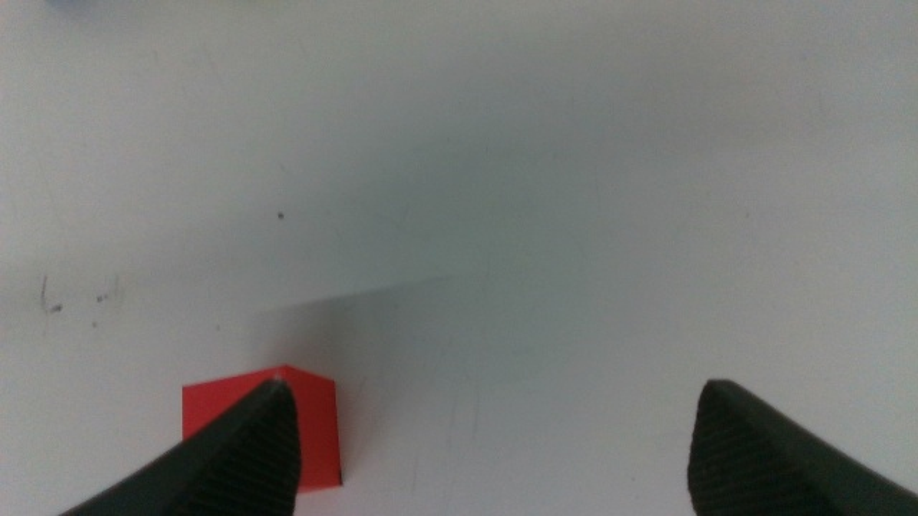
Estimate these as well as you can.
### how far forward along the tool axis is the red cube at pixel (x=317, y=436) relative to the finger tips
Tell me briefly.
Roughly 14.2cm ahead of the tips.

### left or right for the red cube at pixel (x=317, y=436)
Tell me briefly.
Hmm, left.

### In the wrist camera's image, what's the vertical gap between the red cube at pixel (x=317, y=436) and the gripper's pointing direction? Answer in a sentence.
Jog 10.1cm down.

